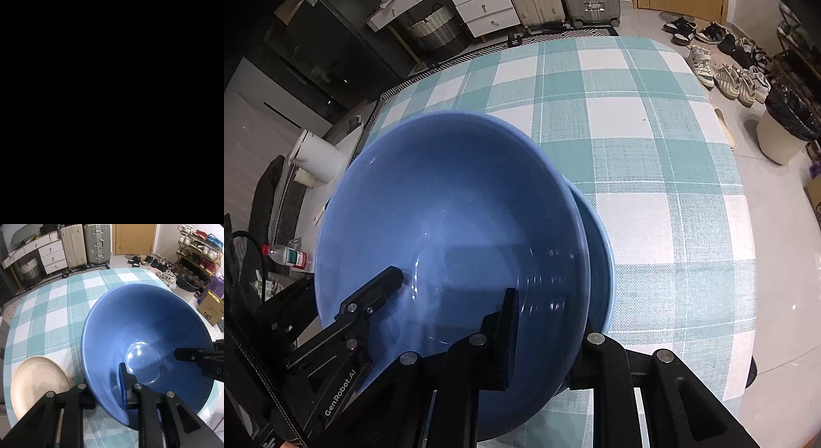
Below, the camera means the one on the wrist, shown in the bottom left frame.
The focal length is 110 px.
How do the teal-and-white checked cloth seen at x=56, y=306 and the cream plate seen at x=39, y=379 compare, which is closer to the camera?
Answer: cream plate
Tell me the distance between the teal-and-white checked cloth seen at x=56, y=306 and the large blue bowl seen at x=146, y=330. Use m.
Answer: 0.302
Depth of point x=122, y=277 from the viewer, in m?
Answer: 0.398
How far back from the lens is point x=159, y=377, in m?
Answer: 0.150
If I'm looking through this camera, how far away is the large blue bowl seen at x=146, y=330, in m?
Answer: 0.166
